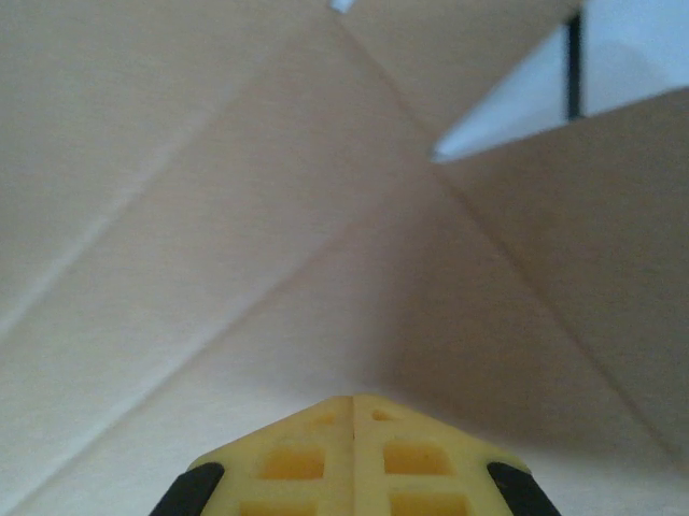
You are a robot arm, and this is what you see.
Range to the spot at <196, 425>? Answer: Its depth is about 0.129 m.
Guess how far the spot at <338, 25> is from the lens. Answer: 0.113 m, roughly.
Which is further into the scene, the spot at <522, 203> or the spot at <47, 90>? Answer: The spot at <47, 90> lies farther out.
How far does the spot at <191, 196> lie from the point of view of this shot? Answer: Roughly 0.127 m.
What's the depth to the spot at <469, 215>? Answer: Maybe 0.104 m.
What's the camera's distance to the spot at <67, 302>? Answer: I'd say 0.143 m.
